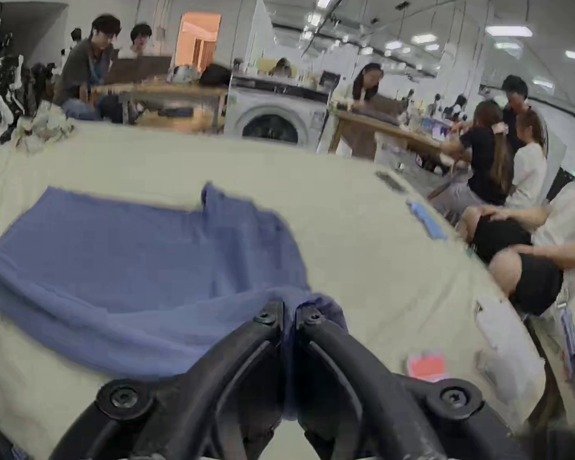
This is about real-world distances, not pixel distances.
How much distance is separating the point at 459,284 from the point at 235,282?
19.45 inches

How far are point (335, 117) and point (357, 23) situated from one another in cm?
751.1

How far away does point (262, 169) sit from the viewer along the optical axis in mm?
693

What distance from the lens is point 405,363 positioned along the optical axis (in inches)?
10.86

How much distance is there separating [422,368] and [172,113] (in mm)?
2135

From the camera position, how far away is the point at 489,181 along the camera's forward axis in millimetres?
900

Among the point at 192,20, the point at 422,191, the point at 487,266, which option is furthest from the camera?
the point at 192,20

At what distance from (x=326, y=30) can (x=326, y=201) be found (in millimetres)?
7959

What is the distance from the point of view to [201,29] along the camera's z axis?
410.5 cm

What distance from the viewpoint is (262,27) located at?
4873 mm

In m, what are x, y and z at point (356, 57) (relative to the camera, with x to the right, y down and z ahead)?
(2.338, -5.719, 5.995)

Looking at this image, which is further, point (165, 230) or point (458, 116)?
point (458, 116)

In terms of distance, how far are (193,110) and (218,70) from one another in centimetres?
75.1

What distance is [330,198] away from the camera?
62.4 centimetres

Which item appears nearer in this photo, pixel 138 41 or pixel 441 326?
pixel 441 326

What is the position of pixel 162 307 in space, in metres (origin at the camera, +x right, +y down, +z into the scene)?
(-0.170, 0.110, 0.277)

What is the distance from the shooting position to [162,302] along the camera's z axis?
28.2cm

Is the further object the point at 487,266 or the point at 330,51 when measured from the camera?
the point at 330,51

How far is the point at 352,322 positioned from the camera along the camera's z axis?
32.5 centimetres

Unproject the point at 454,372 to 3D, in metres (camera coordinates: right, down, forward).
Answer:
(0.262, 0.237, 0.258)

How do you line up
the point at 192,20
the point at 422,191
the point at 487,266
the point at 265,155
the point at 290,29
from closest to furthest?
the point at 487,266 → the point at 265,155 → the point at 422,191 → the point at 192,20 → the point at 290,29

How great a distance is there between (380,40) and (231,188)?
28.302 ft

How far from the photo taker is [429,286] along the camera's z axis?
0.415 metres
